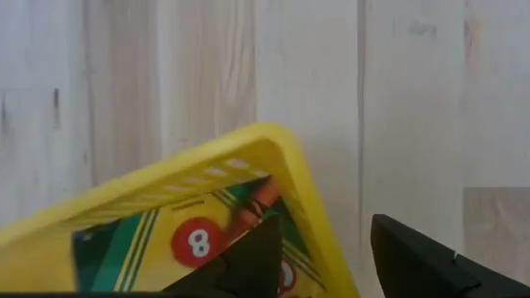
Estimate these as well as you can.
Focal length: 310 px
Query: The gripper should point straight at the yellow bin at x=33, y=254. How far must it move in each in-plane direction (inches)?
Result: 5.2 left and 1.0 down
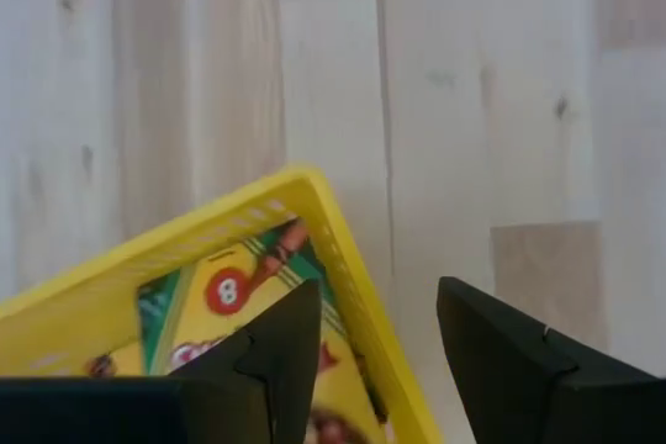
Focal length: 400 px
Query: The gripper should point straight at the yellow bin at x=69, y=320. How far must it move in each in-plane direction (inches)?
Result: 4.2 left and 0.9 down
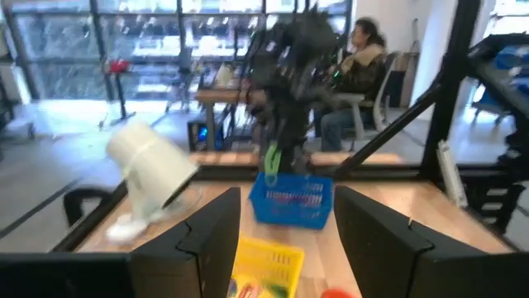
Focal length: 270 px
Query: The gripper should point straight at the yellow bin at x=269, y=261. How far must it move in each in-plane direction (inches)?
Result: 0.3 left and 8.3 down
